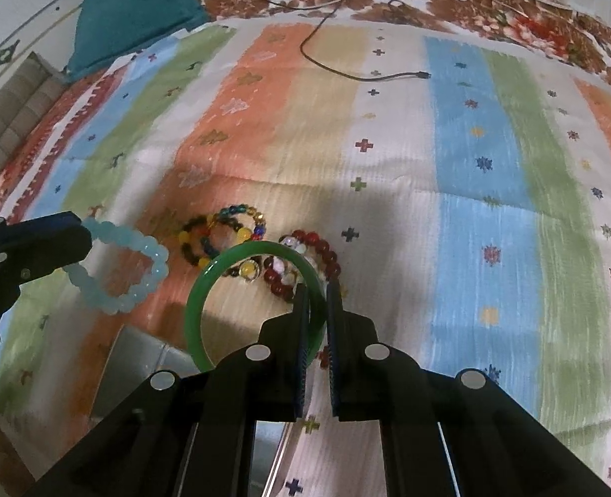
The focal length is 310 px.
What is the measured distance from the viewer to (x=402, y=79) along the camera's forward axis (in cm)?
38.1

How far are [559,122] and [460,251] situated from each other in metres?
0.32

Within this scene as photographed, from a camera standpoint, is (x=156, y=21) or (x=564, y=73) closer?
(x=564, y=73)

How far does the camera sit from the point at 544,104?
1.130 ft

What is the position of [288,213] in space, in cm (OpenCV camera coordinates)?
(-1.7, -3.4, 30.2)

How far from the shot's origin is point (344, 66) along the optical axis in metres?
0.41

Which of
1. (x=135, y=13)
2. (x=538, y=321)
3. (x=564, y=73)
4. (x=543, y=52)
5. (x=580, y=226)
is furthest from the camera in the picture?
(x=135, y=13)

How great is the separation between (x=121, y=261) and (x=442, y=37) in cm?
63.6

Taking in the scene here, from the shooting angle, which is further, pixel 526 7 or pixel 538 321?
pixel 526 7

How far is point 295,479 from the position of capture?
0.619ft

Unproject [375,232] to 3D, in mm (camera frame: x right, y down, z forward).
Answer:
(64, -14, 279)

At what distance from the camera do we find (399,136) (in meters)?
0.33

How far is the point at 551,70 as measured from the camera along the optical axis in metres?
0.39

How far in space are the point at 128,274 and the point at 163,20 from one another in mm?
654

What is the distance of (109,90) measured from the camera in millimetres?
480

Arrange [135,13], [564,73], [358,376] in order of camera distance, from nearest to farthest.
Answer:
1. [358,376]
2. [564,73]
3. [135,13]

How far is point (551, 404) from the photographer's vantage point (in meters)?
0.18

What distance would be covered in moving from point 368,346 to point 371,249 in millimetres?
198

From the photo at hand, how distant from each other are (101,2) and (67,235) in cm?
97.7

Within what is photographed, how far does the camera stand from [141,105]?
0.43 m

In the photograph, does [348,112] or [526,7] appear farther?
[526,7]

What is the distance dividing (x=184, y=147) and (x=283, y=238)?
0.641 feet

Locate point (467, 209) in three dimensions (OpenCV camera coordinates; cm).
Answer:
(16.1, -3.7, 27.4)
